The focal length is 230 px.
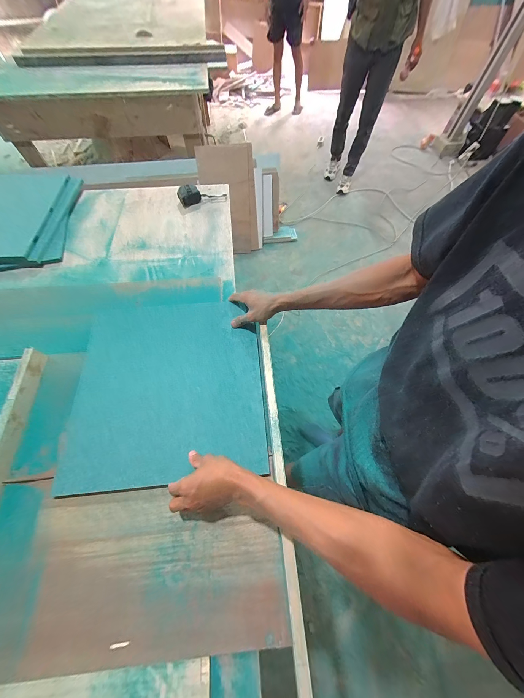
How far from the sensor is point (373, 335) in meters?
1.608

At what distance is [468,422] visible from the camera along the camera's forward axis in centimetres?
25.4

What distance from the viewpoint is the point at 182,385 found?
519 mm

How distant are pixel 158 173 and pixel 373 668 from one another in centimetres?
271.8

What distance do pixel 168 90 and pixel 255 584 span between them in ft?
6.787

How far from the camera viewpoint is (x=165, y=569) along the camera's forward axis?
15.25 inches

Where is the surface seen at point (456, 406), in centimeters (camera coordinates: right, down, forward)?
(22.5, 6.6, 27.1)

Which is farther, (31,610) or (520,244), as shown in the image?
(31,610)

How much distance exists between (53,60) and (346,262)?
2288 millimetres

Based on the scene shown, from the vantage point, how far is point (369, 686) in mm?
864

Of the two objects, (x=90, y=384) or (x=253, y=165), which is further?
(x=253, y=165)

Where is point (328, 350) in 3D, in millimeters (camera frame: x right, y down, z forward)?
(423, 8, 1491)

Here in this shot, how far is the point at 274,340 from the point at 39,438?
117.9 centimetres

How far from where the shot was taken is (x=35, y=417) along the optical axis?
485 mm

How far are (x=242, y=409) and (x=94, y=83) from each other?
6.686ft

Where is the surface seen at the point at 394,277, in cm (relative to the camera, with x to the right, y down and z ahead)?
(23.0, -12.5, 40.7)

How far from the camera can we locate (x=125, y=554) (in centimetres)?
39.7

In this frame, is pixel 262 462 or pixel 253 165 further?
pixel 253 165

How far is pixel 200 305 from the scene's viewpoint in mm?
593

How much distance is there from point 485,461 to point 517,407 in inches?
2.10

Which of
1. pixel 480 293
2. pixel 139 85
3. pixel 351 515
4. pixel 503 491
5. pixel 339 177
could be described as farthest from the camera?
pixel 339 177

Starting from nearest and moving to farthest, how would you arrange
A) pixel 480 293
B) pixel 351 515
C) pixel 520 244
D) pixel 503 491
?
pixel 503 491 < pixel 520 244 < pixel 480 293 < pixel 351 515

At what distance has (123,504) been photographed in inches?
16.74
